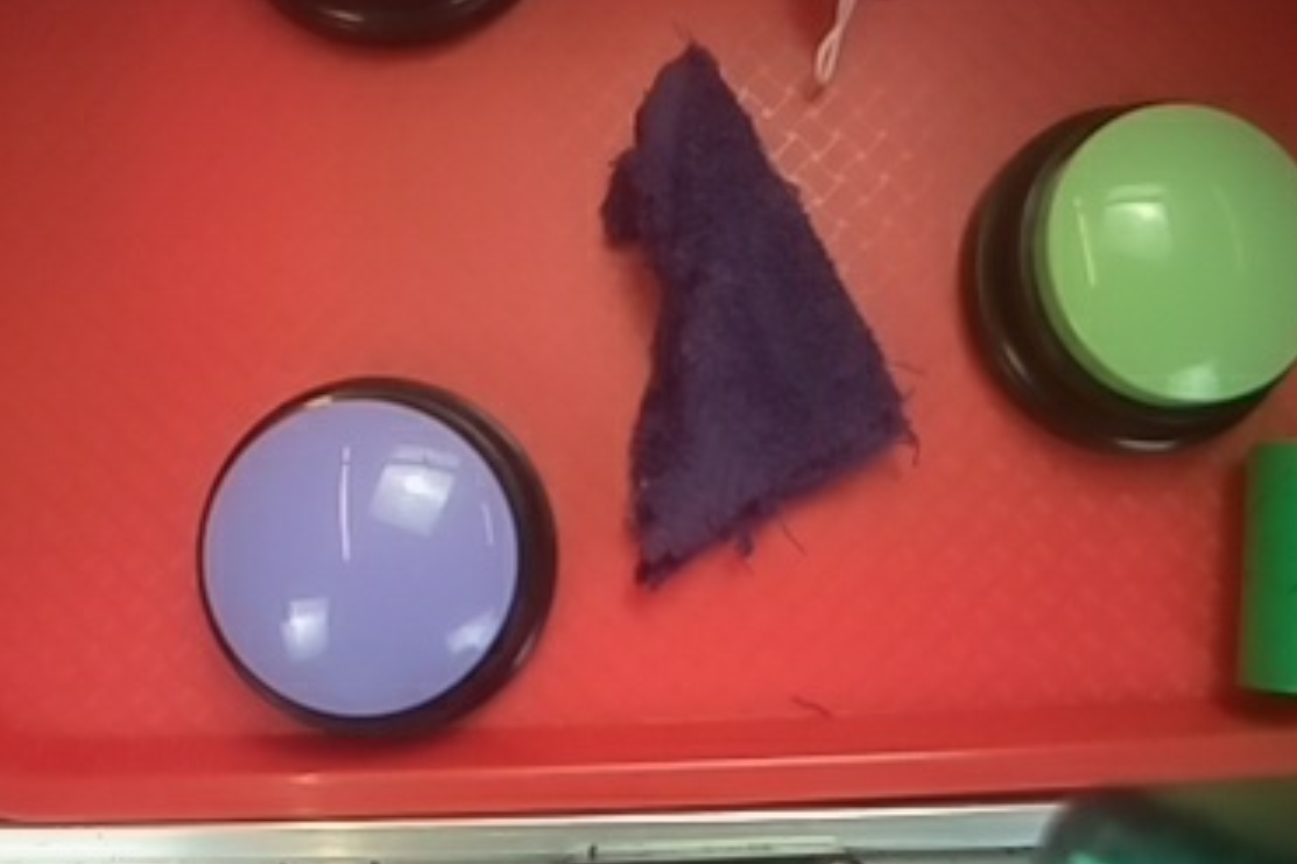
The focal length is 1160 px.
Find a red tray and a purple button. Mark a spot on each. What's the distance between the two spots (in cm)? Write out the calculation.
Red tray: at (43, 229), depth ≈ 29.0 cm
Purple button: at (375, 557), depth ≈ 25.7 cm
Difference in the image plane ≈ 12.6 cm
Depth difference = 29.0 - 25.7 = 3.3 cm
Distance = √(difference in the image plane² + depth difference²) = √(12.6² + 3.3²) = 13.0 cm
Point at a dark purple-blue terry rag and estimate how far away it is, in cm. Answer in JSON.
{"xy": [746, 337], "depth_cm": 27.0}
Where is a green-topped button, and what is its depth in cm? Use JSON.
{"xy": [1169, 267], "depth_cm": 26.5}
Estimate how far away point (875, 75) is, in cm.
29.8
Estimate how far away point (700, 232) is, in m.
0.270
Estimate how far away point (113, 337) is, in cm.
28.9
